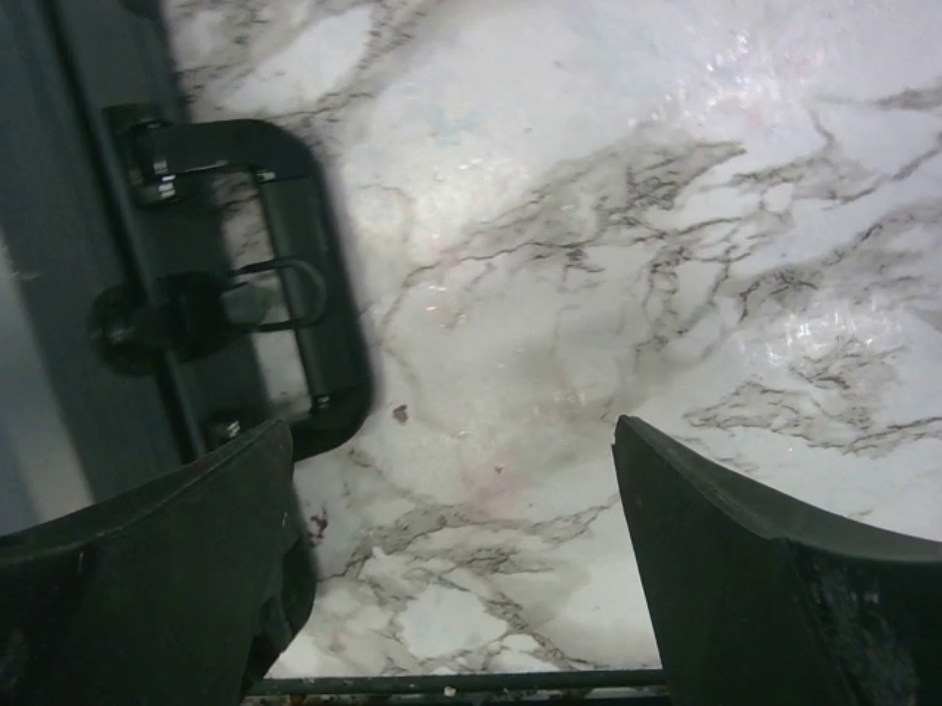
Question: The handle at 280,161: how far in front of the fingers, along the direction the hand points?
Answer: About 12.3 centimetres along the axis.

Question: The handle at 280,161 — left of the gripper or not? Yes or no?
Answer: Yes.

